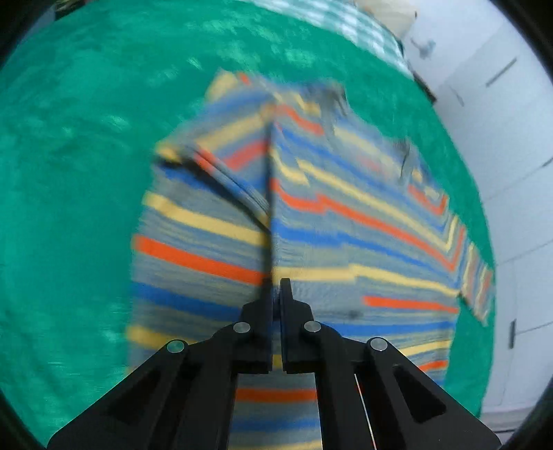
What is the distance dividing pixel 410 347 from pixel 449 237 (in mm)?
209

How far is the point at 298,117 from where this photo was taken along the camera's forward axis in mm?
202

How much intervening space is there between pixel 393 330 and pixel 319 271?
11.2 centimetres

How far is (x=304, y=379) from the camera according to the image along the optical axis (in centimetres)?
12.3

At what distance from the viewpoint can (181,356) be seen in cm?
5.7

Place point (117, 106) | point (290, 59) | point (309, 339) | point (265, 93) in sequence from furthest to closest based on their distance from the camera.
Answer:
point (290, 59)
point (265, 93)
point (117, 106)
point (309, 339)

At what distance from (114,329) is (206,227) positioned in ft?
0.306

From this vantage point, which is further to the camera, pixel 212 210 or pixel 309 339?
pixel 212 210

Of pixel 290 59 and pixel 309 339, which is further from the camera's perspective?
pixel 290 59

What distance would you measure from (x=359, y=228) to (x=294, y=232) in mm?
76

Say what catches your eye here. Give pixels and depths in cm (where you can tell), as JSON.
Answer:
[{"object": "sweater", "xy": [311, 221], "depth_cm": 16.0}, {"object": "green bedspread", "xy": [68, 173]}]

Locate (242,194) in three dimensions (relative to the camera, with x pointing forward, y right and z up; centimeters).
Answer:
(14.4, -2.2, 2.2)

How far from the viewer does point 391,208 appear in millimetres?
218

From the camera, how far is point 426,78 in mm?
1066

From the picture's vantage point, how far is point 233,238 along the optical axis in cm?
13.7

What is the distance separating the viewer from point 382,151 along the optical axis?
9.87 inches

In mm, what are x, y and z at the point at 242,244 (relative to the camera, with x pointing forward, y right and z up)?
(138, -21, -12)

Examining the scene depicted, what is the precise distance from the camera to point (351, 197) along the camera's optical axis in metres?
0.195
